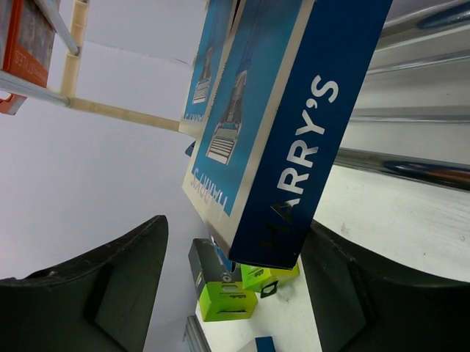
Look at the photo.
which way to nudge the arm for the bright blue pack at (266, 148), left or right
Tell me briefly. I'd say right.
